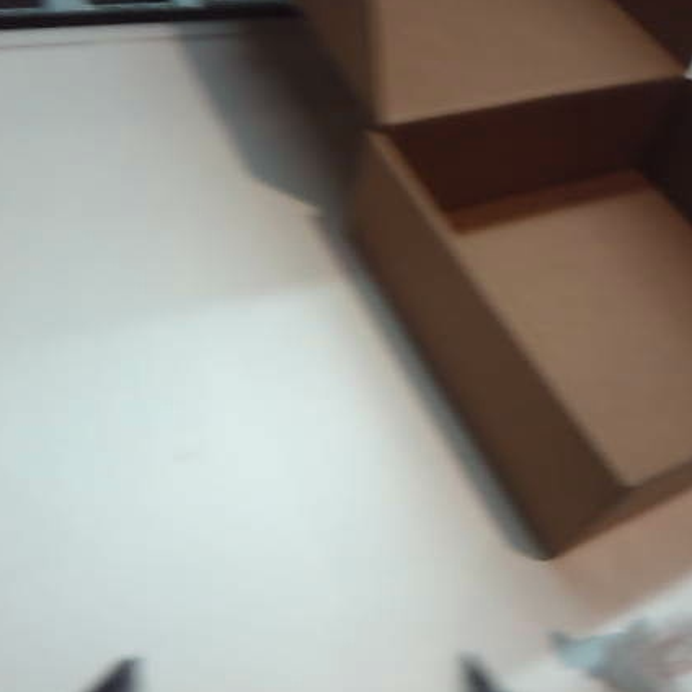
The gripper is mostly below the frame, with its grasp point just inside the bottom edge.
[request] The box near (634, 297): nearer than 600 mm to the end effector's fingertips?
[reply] yes
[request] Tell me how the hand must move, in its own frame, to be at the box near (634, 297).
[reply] 141 mm right, 64 mm down and 290 mm forward
